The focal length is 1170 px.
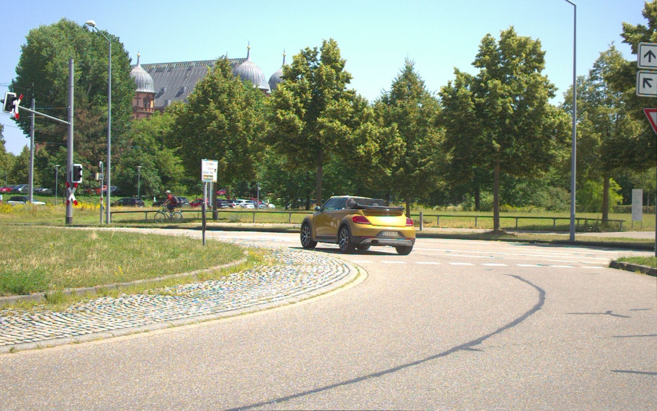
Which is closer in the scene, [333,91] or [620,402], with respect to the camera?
[620,402]

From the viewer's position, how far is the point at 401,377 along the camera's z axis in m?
9.54

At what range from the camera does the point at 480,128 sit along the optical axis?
5113 centimetres

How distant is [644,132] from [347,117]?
1402cm

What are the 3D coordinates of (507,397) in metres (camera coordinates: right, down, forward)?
(1.34, 1.44, 8.66)

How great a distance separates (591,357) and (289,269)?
9381 millimetres

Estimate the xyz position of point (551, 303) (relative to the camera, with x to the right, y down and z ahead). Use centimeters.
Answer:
(311, 140, 1616)

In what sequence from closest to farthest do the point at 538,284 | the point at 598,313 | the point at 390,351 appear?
the point at 390,351 → the point at 598,313 → the point at 538,284

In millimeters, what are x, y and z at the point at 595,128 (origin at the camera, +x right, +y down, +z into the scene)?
(12758, -3416, 55468)

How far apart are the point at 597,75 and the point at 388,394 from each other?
51876mm

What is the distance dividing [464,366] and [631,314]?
18.0 ft

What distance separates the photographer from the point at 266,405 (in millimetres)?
8201

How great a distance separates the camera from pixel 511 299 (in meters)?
16.7

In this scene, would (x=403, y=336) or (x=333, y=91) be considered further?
(x=333, y=91)

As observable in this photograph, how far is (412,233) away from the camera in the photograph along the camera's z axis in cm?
2830

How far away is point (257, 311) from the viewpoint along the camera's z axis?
13.6 m

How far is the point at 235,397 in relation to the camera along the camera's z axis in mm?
8351

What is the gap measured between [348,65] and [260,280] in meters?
41.0

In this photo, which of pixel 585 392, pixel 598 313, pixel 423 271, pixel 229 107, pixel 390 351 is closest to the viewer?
pixel 585 392

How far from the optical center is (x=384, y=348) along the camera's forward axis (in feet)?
36.4

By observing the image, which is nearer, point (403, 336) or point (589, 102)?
point (403, 336)

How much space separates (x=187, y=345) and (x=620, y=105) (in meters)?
48.1

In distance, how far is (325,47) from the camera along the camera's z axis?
58447 millimetres
